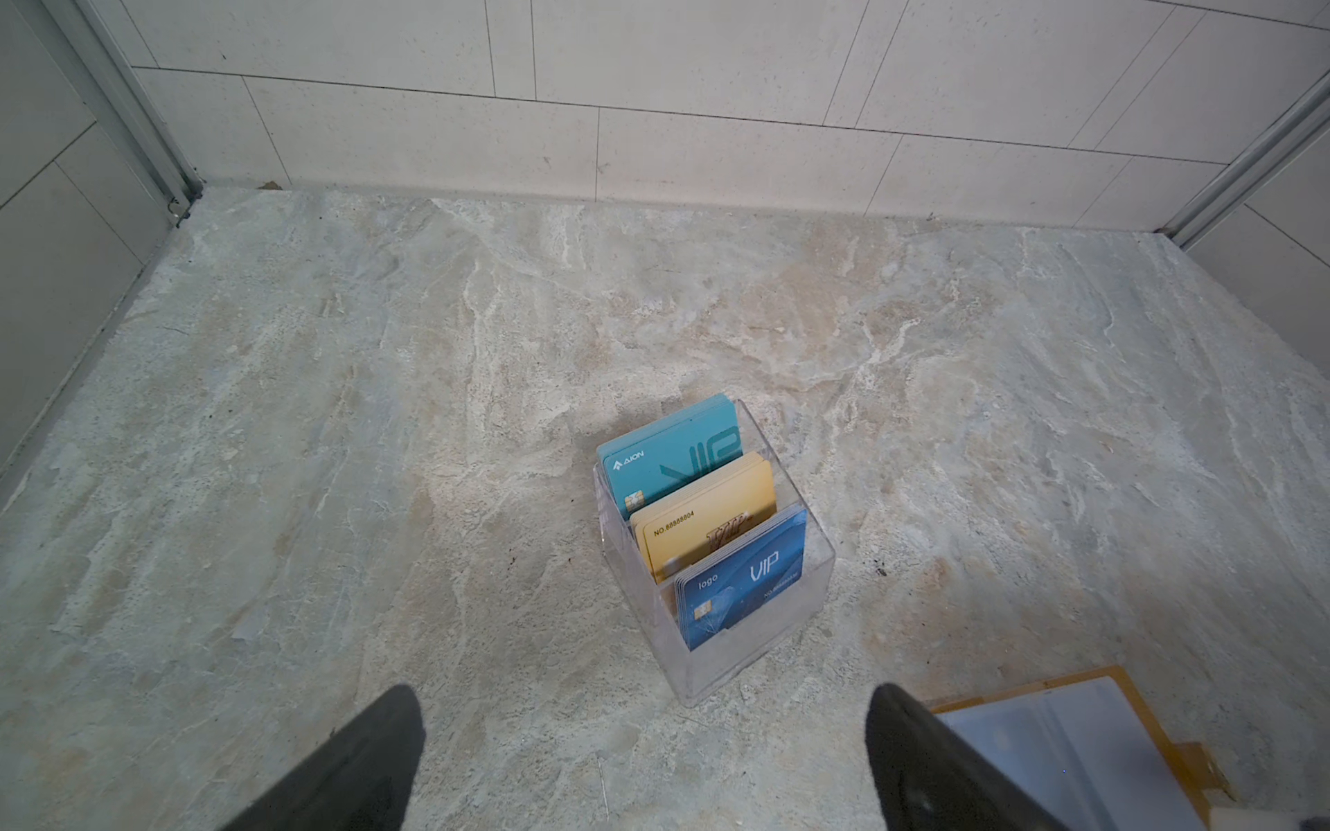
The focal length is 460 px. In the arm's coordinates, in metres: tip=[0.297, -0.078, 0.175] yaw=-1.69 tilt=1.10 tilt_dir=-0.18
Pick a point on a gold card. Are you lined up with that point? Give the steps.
Gold card: at (713, 509)
Spot straight below the gripper: (596, 769)
Error right in the image: about 0.056 m
Error up in the image: about 0.108 m
Image right, in the arm's axes = (cos(yaw), sin(yaw)) = (cos(-1.69), sin(-1.69)) = (-0.119, -0.993)
Image up, in the arm's axes = (-sin(yaw), cos(yaw)) = (0.993, -0.119)
Move = error right * image right + error up * image up = 0.056 * (-0.119, -0.993) + 0.108 * (0.993, -0.119) = (0.101, -0.068) m
New position = tip + move = (0.297, -0.078) + (0.101, -0.068) = (0.398, -0.146) m
Distance to move = sqrt(0.101^2 + (-0.068)^2) = 0.122 m
Lined up (within 0.02 m)? 0.122 >= 0.02, so no
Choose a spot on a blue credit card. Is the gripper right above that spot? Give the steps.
Blue credit card: at (672, 451)
Spot straight below the gripper: (596, 769)
Error right in the image: about 0.032 m
Error up in the image: about 0.134 m
Image right, in the arm's axes = (cos(yaw), sin(yaw)) = (cos(-1.69), sin(-1.69)) = (-0.119, -0.993)
Image up, in the arm's axes = (-sin(yaw), cos(yaw)) = (0.993, -0.119)
Move = error right * image right + error up * image up = 0.032 * (-0.119, -0.993) + 0.134 * (0.993, -0.119) = (0.129, -0.048) m
New position = tip + move = (0.297, -0.078) + (0.129, -0.048) = (0.426, -0.126) m
Distance to move = sqrt(0.129^2 + (-0.048)^2) = 0.138 m
Lined up (within 0.02 m)? 0.138 >= 0.02, so no
